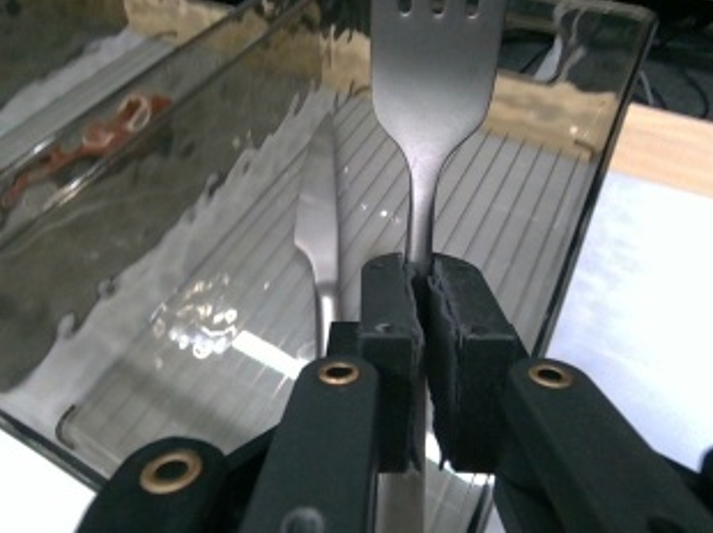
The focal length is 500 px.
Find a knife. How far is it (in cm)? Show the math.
Location: (316, 219)
Edges: (295, 234), (336, 234)
Span in the image = 336 - 295 = 41 px
Actual span ≈ 2.0 cm
Depth = focal length × actual span / span in the image = 500 × 2.0 / 41 = 24.4 cm
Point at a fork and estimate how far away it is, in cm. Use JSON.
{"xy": [435, 44], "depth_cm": 8.1}
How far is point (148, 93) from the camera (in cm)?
20.6
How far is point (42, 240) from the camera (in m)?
0.16
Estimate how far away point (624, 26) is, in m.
0.22
